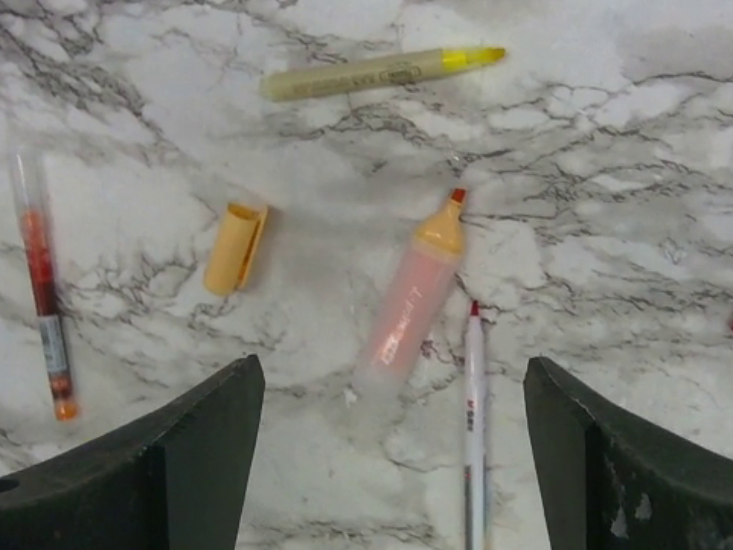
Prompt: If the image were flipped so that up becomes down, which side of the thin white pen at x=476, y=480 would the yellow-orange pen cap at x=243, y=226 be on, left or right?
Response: left

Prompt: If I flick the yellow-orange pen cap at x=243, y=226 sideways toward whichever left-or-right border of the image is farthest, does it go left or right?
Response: right

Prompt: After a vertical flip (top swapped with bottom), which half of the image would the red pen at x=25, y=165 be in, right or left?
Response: left

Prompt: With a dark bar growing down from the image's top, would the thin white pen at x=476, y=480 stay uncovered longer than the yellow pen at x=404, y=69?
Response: yes

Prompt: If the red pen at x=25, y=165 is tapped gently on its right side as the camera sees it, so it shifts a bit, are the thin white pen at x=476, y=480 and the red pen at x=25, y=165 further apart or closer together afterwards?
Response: further apart

